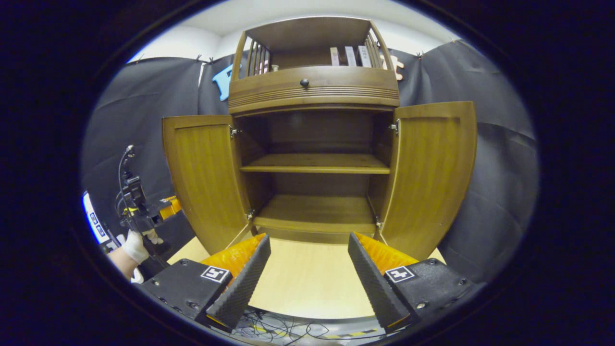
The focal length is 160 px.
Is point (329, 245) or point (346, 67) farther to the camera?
point (329, 245)

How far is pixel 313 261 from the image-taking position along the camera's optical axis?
52.3cm

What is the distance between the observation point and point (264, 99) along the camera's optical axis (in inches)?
16.83

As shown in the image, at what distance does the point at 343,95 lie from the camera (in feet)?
1.27

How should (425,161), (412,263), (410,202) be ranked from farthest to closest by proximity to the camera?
(410,202) > (425,161) > (412,263)

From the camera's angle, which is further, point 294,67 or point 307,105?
point 294,67

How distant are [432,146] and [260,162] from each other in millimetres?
608

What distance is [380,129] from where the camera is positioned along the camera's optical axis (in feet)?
1.87

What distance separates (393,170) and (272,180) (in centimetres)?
69.5

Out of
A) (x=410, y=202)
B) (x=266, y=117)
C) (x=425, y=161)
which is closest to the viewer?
(x=425, y=161)

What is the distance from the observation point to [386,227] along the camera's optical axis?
48.3 centimetres

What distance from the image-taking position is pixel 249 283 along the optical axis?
76 millimetres

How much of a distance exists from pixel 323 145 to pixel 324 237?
0.54 m

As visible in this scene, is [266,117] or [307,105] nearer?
[307,105]

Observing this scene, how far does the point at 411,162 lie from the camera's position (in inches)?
13.33

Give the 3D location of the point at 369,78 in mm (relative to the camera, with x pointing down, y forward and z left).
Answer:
(-344, 353, -189)

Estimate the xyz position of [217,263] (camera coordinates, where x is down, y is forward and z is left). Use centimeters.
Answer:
(7.0, 7.8, 6.5)

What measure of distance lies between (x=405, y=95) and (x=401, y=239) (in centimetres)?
106.0

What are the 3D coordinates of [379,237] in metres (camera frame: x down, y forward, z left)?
(0.283, 0.533, -0.290)

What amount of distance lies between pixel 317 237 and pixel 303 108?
62.2cm

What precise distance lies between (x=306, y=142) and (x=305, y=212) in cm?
42.7

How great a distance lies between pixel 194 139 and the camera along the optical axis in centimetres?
34.7

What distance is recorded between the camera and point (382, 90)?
35.8cm
